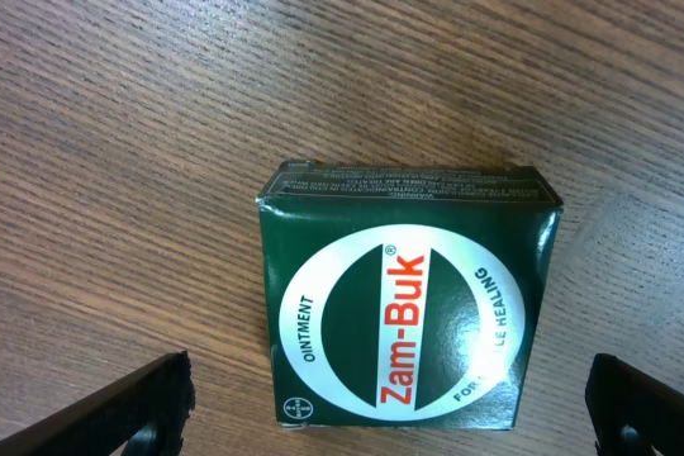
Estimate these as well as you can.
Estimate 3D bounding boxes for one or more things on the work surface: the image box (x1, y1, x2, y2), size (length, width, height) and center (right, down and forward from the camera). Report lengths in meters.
1. green ointment box: [257, 162, 562, 429]; [0.064, 0.061, 0.028]; [0.015, 0.017, 0.105] m

